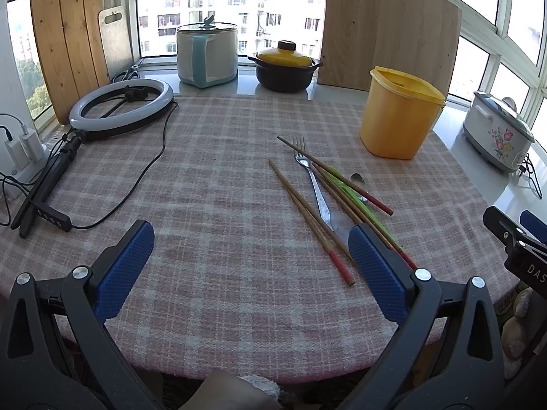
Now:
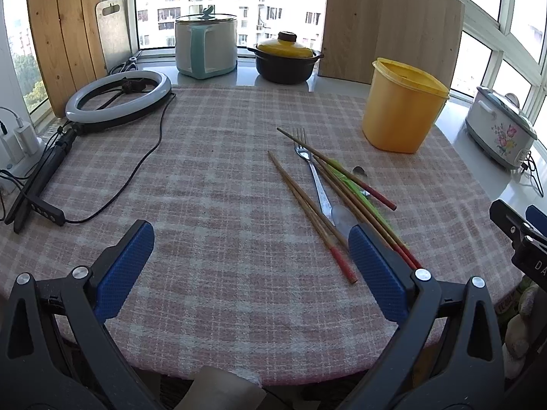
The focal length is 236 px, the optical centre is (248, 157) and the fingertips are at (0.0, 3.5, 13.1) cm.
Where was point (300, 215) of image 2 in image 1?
[300, 221]
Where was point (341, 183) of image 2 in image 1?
[340, 189]
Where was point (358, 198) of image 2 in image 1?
[355, 204]
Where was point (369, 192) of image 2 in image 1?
[367, 198]
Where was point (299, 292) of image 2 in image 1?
[299, 294]
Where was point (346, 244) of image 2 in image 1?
[344, 247]
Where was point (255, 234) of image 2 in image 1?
[257, 239]
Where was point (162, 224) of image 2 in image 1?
[167, 230]
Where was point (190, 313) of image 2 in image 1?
[195, 314]
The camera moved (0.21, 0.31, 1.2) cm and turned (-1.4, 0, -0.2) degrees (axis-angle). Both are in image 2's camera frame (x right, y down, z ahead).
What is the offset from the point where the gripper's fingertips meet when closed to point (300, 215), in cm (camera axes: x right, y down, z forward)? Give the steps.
Match in image 1: (300, 221)
Lens distortion: small
With the camera's turn undone = (300, 221) rotated by (1.4, 0, 0.2) degrees = (299, 215)
Parallax in x = 299 - 300 = -1 px, too small to triangulate
Depth ≈ 27.0 cm
Right of the camera ≈ 6.2 cm
Down from the camera ≈ 7.0 cm
From the fingertips = (right, down, depth) - fingertips = (6.2, 7.0, 27.0) - (0.0, 3.5, 13.1) = (6.2, 3.5, 13.9) cm
Between the fingers? no
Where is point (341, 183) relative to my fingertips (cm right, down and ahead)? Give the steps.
Match in image 1: (340, 189)
Lens distortion: small
With the camera's turn undone = (340, 189) rotated by (1.4, 0, 0.2) degrees = (340, 183)
Parallax in x = 340 - 341 = -1 px, too small to triangulate
Depth ≈ 29.9 cm
Right of the camera ≈ 12.6 cm
Down from the camera ≈ 3.5 cm
From the fingertips = (right, down, depth) - fingertips = (12.6, 3.5, 29.9) - (0.0, 3.5, 13.1) = (12.6, 0.0, 16.8) cm
Between the fingers? no
